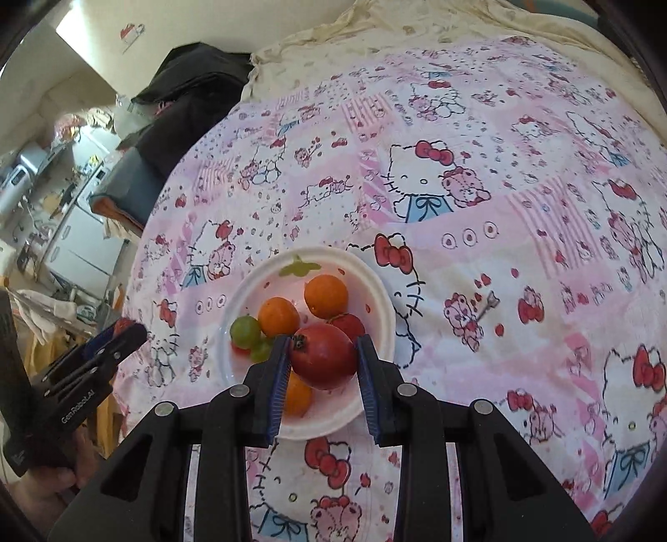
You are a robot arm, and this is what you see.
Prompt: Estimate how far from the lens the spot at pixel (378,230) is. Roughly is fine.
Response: 251 mm.

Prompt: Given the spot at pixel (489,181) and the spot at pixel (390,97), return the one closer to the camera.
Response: The spot at pixel (489,181).

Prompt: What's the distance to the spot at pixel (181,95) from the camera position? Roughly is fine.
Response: 752 mm.

